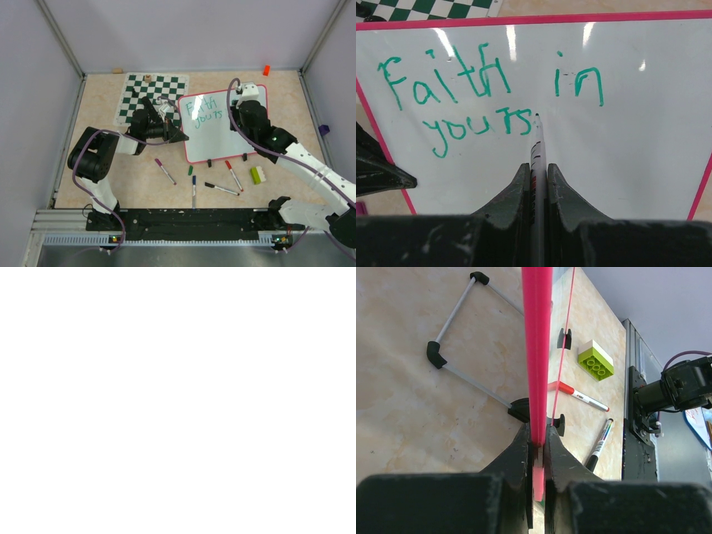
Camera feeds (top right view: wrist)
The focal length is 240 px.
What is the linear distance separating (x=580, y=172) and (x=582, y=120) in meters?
0.061

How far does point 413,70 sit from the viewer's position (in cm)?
22.0

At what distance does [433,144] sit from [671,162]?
0.811 feet

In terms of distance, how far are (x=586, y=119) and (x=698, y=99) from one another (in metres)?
0.099

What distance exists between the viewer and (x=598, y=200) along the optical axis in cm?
27.1

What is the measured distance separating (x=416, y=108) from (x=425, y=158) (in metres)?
0.060

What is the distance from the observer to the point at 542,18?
18.6 cm

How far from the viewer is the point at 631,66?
7.64 inches

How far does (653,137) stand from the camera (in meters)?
0.223

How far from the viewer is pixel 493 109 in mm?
230

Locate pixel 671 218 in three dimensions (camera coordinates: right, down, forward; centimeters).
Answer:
(16.3, 10.0, 27.2)

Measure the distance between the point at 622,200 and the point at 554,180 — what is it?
19.4cm

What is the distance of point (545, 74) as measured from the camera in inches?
8.15

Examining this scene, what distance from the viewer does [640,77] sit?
0.197 m

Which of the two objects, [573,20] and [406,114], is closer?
[573,20]

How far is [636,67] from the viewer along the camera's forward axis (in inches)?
7.63

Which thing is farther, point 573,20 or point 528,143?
point 528,143

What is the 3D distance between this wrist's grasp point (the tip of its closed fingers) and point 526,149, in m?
0.101

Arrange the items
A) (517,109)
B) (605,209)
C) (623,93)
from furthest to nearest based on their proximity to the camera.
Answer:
(605,209) → (517,109) → (623,93)

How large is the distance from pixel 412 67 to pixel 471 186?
0.140m

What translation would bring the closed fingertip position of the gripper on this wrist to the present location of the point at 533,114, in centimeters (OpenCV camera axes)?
(-0.5, -4.0, 7.9)

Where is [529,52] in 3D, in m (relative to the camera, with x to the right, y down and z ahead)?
(-0.004, -0.067, 0.200)

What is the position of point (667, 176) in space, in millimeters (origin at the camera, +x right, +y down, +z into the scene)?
(140, 45, 243)

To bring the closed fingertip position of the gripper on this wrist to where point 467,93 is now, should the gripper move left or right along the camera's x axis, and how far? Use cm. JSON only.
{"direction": "left", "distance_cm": 6.6}

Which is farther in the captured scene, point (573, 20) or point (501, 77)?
point (501, 77)

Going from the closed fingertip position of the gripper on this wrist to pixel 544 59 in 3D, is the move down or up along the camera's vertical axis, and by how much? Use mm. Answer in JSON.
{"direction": "up", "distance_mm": 83}

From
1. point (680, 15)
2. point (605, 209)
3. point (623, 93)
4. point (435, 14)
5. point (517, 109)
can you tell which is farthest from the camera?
point (435, 14)
